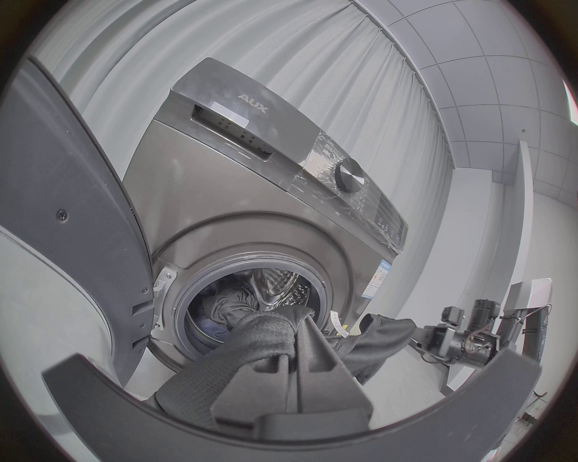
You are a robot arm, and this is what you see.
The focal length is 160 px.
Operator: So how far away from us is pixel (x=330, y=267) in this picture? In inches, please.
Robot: 12.0 inches
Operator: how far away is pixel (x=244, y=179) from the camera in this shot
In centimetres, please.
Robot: 19.7 centimetres
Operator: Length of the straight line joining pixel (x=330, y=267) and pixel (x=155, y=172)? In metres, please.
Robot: 0.330 metres
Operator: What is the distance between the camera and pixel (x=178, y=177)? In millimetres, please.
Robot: 167 millimetres
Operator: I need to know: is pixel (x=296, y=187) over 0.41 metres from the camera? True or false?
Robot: false
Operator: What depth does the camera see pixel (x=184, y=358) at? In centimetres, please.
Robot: 23.4 centimetres
